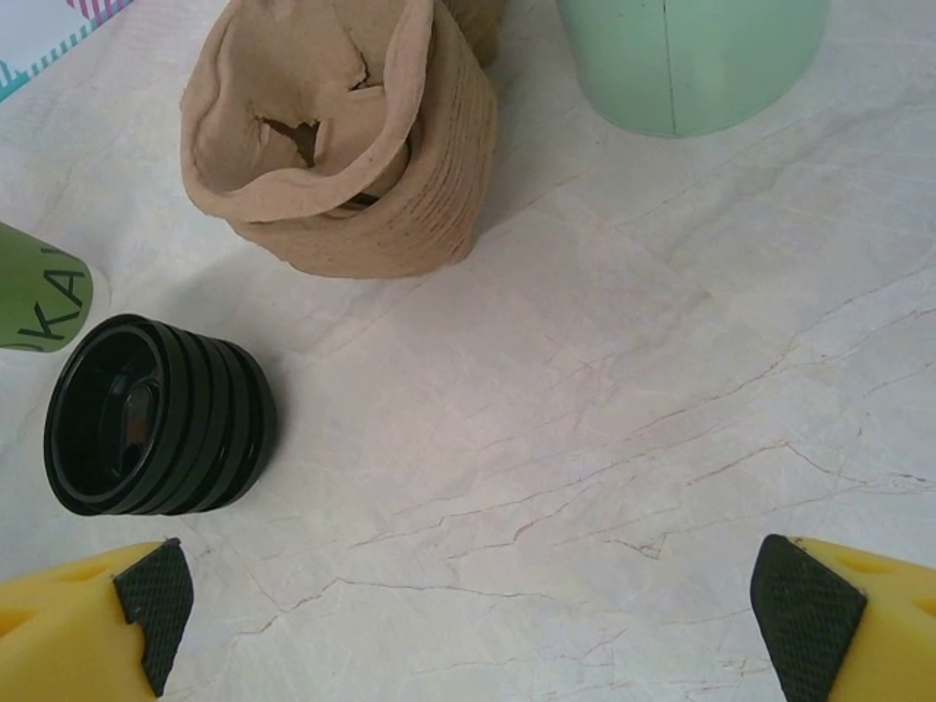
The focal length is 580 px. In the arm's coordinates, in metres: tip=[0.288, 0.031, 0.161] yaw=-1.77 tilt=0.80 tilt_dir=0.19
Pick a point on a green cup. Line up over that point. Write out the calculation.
Green cup: at (47, 288)
Going straight down, the gripper lands at: (608, 531)
Gap right in the picture ≈ -0.312 m
Gap up in the picture ≈ 0.137 m
Picture right, in the arm's axes = (cos(yaw), sin(yaw)) = (cos(-1.77), sin(-1.77)) = (-0.198, -0.980)
Picture up, in the arm's axes = (-sin(yaw), cos(yaw)) = (0.980, -0.198)
Move = gap right * picture right + gap up * picture up = -0.312 * (-0.198, -0.980) + 0.137 * (0.980, -0.198) = (0.196, 0.279) m
Goal = tip + move = (0.288, 0.031) + (0.196, 0.279) = (0.484, 0.310) m
Length of the move = sqrt(0.196^2 + 0.279^2) = 0.341 m
Already lined up (within 0.02 m)? 0.341 >= 0.02, so no
